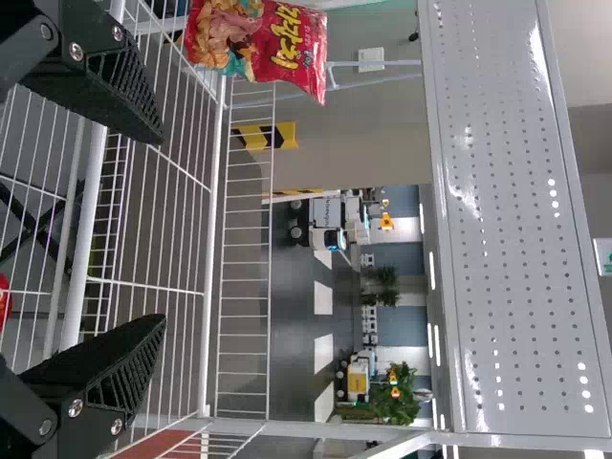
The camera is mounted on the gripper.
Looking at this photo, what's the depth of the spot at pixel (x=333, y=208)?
approx. 465 centimetres
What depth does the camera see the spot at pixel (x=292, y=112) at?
approx. 179 centimetres
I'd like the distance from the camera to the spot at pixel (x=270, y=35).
approx. 56 centimetres
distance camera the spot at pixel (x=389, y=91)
approx. 170 centimetres
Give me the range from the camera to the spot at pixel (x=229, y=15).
approx. 55 centimetres
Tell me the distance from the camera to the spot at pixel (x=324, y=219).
approx. 464 centimetres
